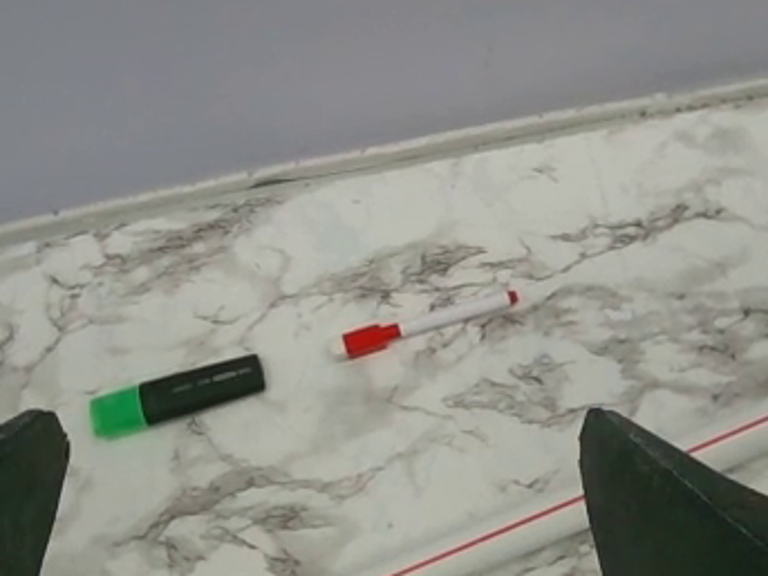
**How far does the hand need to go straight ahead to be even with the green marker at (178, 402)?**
21.4 cm

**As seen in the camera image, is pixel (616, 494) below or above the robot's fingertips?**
below

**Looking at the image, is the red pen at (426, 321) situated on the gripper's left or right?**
right

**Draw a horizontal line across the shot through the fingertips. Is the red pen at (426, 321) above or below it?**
above

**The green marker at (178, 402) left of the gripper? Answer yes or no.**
yes

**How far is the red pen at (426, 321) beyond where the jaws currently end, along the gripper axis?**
25.1 cm

